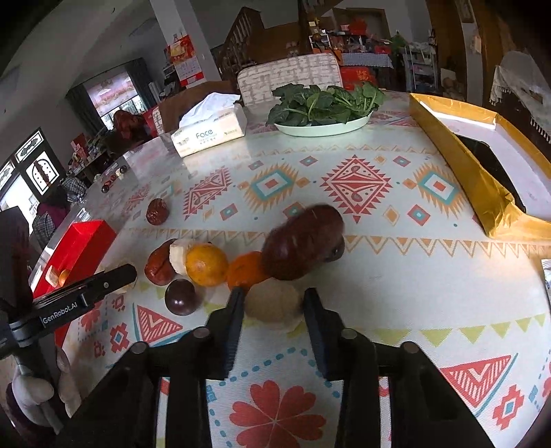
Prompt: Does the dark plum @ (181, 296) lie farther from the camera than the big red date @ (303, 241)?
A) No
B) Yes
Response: B

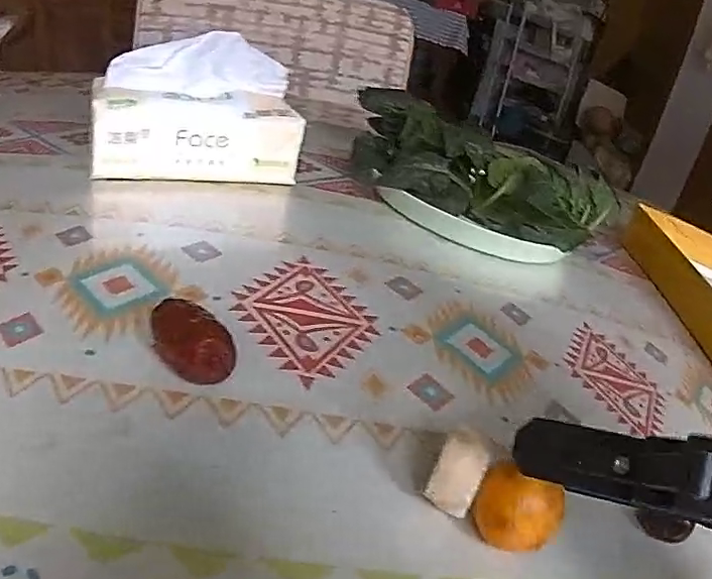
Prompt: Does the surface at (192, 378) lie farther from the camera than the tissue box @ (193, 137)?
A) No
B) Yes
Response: A

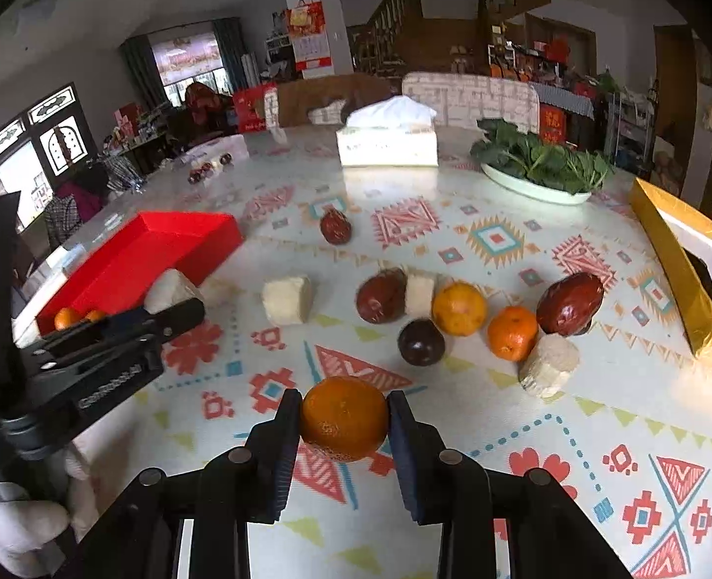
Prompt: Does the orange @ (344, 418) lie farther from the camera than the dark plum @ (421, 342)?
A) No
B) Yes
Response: A

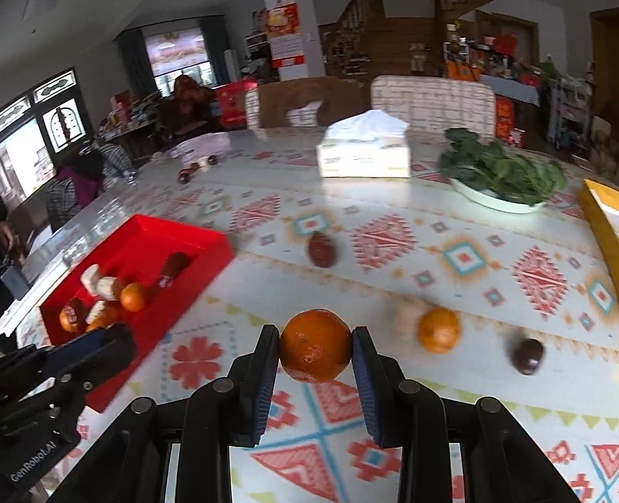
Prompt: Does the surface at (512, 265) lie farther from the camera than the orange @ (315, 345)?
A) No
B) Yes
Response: B

